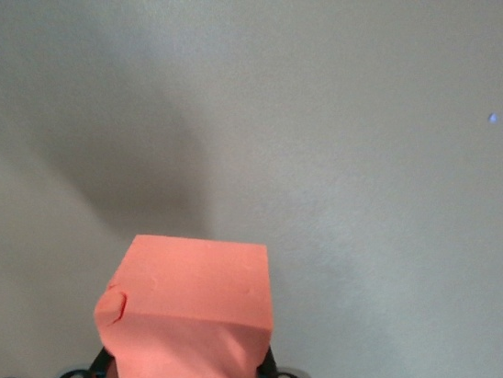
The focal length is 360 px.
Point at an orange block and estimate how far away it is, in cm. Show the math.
Position in the image: (184, 312)
Edge pixels: (98, 330), (268, 344)
Size in the image = √((268 − 98)² + (344 − 330)²) = 171 px
Actual size ≈ 5.9 cm
Distance from the camera = focal length × actual size ÷ size in the image = 360 × 5.9 ÷ 171 = 12.4 cm
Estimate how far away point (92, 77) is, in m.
0.219
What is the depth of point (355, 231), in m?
0.253
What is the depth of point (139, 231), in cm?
25.5
